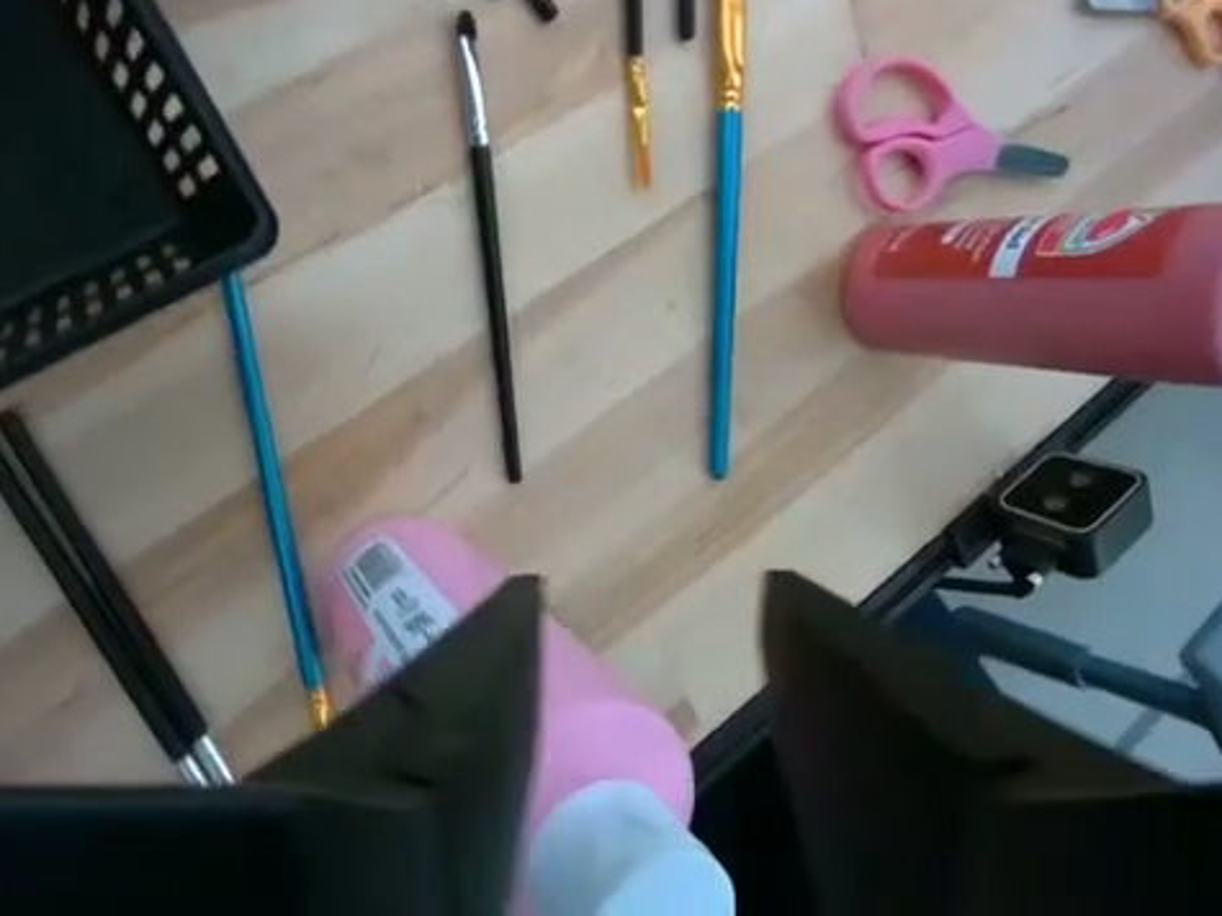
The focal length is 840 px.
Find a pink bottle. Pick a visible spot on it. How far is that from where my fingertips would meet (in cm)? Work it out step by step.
Where the fingertips would meet: pixel (656, 606), depth ≈ 11.0 cm
Pink bottle: pixel (1192, 294), depth ≈ 21.1 cm
Ahead = object depth - fingertip depth = 21.1 - 11.0 = 10.1 cm
Right of the fingertips ≈ 14.7 cm
Down from the fingertips ≈ -6.1 cm
Total distance = sqrt(ahead^2 + right^2 + down^2) = sqrt(10.1^2 + 14.7^2 + (-6.1)^2) = 18.8 cm
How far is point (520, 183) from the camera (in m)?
0.26
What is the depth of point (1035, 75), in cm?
34.7
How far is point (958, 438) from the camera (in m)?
0.37
